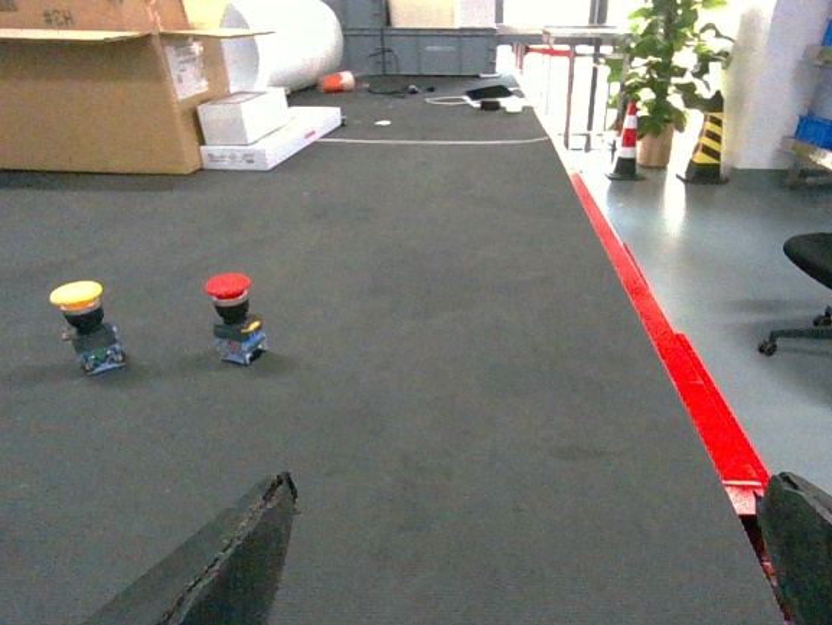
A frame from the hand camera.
L/R of the red edge strip w.r.t. gripper: Right
the red edge strip range from camera: 17.1 inches
